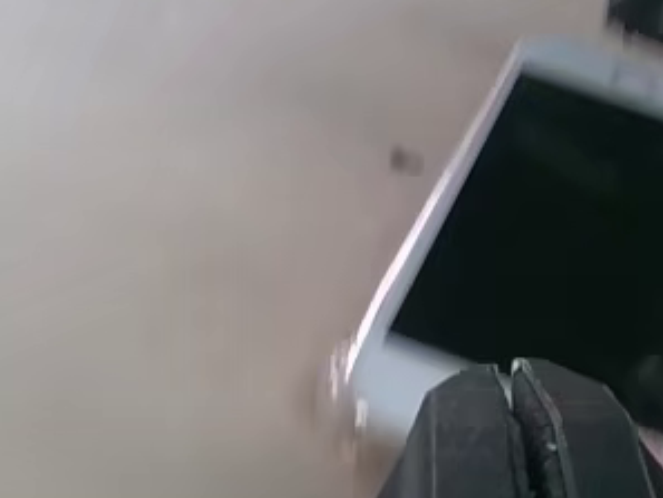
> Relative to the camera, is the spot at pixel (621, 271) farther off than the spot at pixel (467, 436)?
yes
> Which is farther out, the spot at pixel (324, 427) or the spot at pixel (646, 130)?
the spot at pixel (646, 130)
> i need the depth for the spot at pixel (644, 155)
approximately 18.7 cm
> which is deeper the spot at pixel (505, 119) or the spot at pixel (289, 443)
the spot at pixel (505, 119)
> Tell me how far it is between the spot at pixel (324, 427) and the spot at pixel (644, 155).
approximately 9.7 cm
